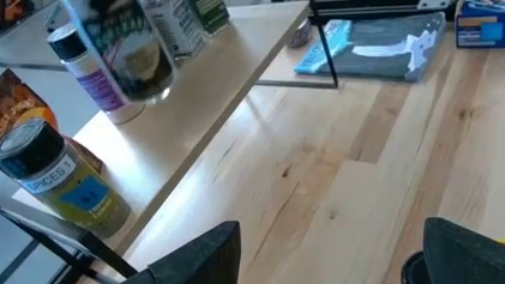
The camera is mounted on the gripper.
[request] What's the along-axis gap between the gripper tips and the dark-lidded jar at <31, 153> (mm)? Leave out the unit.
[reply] 156
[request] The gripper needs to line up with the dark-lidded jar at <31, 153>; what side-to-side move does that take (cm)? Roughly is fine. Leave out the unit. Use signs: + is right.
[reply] -19
